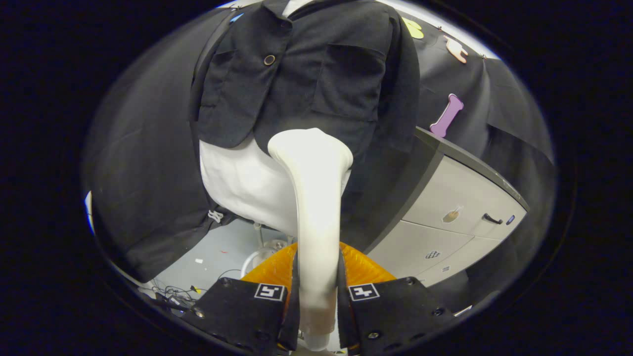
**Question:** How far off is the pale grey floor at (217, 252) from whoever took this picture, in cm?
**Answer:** approximately 96.0 cm

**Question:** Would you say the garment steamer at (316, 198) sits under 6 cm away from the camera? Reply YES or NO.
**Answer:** NO

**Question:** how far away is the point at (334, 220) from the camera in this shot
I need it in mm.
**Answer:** approximately 128 mm

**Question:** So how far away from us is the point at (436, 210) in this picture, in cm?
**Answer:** approximately 25.0 cm

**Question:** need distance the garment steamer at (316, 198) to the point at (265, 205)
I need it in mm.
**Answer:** approximately 212 mm

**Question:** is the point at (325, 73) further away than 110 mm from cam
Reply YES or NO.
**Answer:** YES

